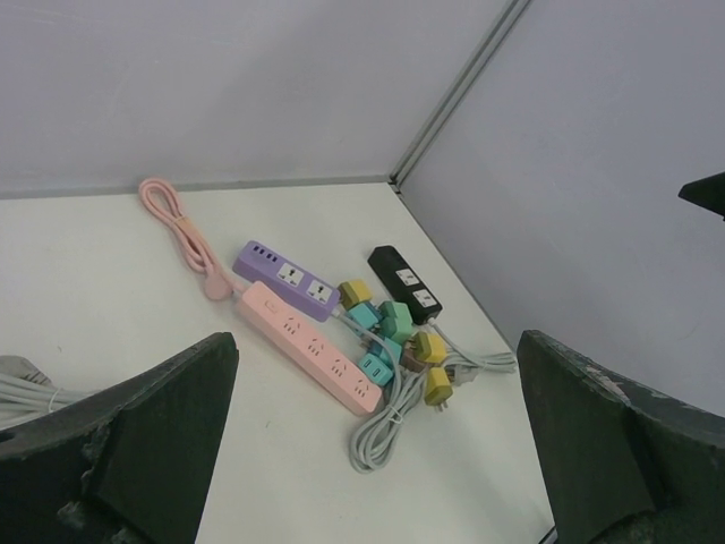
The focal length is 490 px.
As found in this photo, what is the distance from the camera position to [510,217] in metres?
0.960

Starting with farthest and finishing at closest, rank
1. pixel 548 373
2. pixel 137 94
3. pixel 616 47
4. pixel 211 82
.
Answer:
pixel 616 47, pixel 211 82, pixel 137 94, pixel 548 373

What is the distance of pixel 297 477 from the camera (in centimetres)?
57.4

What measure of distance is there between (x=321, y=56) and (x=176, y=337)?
0.456 meters

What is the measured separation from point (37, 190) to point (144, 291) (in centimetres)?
20.0

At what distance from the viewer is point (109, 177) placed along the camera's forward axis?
0.706 m

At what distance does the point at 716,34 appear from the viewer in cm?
67.6

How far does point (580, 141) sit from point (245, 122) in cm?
56.5

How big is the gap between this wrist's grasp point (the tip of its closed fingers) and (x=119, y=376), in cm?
50.0

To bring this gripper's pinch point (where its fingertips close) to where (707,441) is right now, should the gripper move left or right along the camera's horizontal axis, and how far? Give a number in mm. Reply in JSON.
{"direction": "right", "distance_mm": 41}

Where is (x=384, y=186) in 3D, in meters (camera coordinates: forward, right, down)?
(1.062, 0.049, -0.185)

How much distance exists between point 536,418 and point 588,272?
823 mm

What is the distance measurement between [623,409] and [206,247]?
2.222ft

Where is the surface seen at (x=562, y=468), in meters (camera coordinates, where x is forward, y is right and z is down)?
(0.109, 0.046, 0.045)

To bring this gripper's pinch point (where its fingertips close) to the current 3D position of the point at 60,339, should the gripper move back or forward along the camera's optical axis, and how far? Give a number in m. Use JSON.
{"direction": "forward", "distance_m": 0.400}

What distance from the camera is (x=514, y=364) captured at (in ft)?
2.809

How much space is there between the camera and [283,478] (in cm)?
56.5

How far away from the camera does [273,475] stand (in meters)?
0.562

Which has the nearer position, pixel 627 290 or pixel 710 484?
pixel 710 484

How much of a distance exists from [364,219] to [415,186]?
225mm

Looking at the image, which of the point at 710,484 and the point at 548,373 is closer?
the point at 710,484

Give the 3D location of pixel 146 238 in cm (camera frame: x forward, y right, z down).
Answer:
(68.9, -29.8, -4.6)

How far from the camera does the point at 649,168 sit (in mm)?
766

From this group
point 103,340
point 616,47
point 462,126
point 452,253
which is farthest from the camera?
point 452,253

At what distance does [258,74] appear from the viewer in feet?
2.312

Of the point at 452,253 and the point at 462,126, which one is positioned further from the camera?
the point at 452,253

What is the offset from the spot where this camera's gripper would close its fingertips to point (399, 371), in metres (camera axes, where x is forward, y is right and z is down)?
(0.552, 0.049, 0.123)
